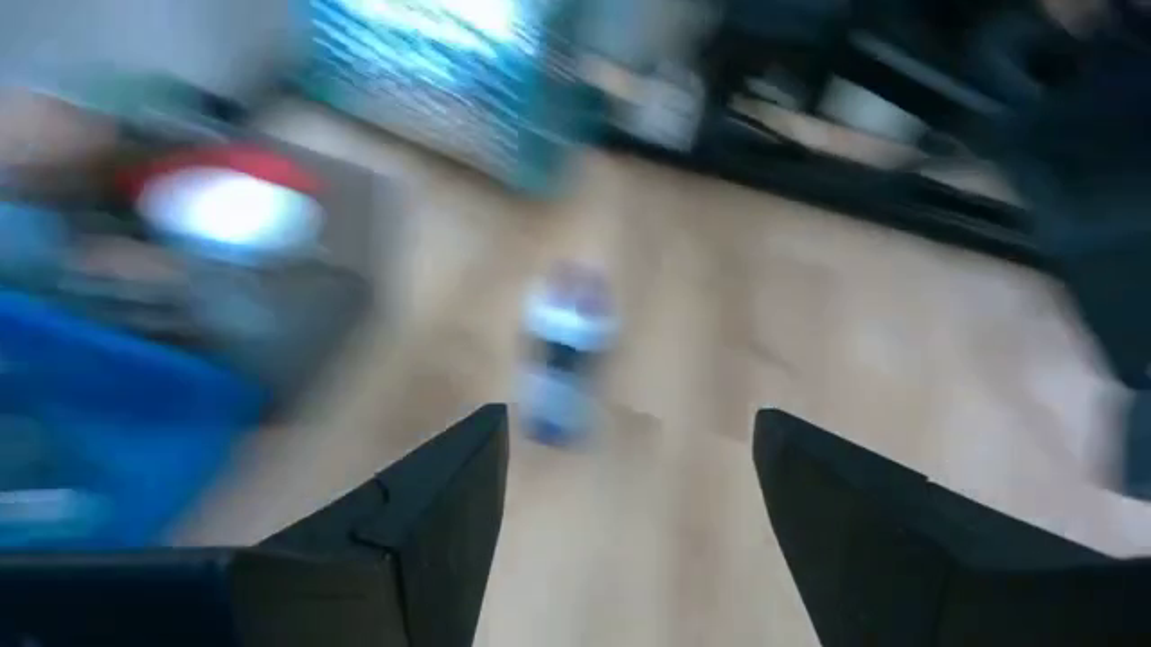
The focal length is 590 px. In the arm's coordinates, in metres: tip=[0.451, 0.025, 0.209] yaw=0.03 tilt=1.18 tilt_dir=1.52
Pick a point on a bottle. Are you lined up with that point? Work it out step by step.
Bottle: pixel (569, 320)
Going straight down, the gripper lands: below the picture
Error right in the picture ≈ 0.001 m
Error up in the picture ≈ 0.126 m
Picture right, in the arm's axes = (cos(yaw), sin(yaw)) = (cos(0.03), sin(0.03)) = (1.000, 0.030)
Picture up, in the arm's axes = (-sin(yaw), cos(yaw)) = (-0.030, 1.000)
Move = error right * picture right + error up * picture up = 0.001 * (1.000, 0.030) + 0.126 * (-0.030, 1.000) = (-0.003, 0.126) m
Target = tip + move = (0.451, 0.025) + (-0.003, 0.126) = (0.448, 0.151) m
Length of the move = sqrt((-0.003)^2 + 0.126^2) = 0.126 m
Lined up (within 0.02 m)? 0.126 >= 0.02, so no
